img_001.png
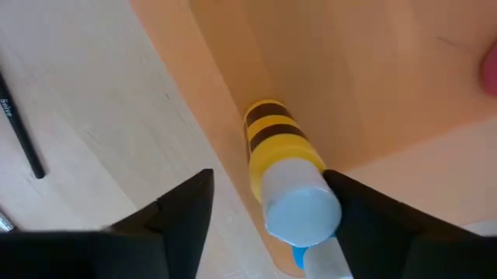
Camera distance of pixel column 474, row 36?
roughly 161 mm
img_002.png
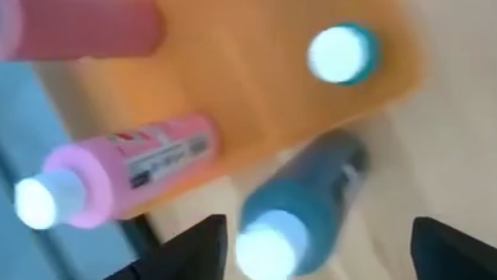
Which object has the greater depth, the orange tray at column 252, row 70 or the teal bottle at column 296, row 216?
the orange tray
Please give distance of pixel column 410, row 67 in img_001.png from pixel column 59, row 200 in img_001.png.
roughly 277 mm
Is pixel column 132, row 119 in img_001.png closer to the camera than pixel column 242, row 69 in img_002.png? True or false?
true
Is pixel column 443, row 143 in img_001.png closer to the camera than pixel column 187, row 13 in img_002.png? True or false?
true
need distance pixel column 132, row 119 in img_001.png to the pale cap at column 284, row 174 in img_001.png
roughly 127 mm
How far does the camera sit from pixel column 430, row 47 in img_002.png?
roughly 275 mm
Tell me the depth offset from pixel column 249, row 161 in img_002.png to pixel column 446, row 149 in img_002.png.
roughly -62 mm
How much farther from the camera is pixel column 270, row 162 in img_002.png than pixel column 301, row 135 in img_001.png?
217 mm
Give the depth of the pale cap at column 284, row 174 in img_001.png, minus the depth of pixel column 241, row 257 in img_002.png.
-83 mm
